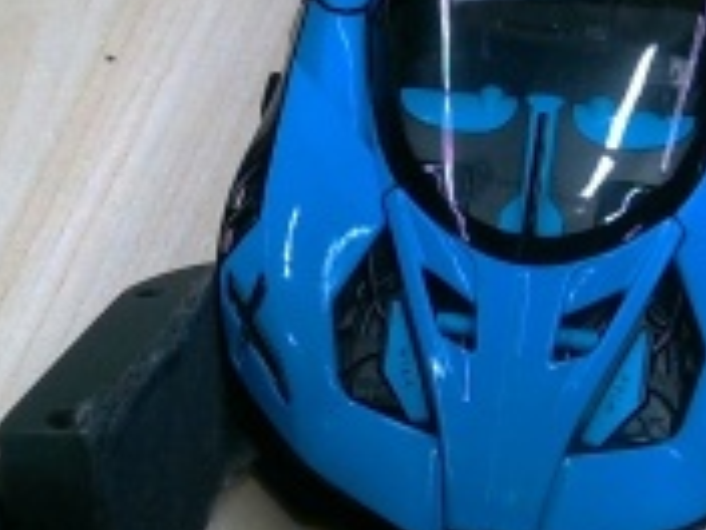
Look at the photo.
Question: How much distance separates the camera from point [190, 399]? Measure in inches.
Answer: 3.2 in.

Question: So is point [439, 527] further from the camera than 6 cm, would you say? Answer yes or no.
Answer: Yes.

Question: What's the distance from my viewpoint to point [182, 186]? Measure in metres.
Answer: 0.128 m.

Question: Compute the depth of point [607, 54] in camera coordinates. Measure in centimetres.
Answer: 8.3 cm.

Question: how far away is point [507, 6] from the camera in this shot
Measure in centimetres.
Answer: 8.7 cm.

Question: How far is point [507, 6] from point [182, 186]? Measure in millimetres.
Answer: 59 mm.

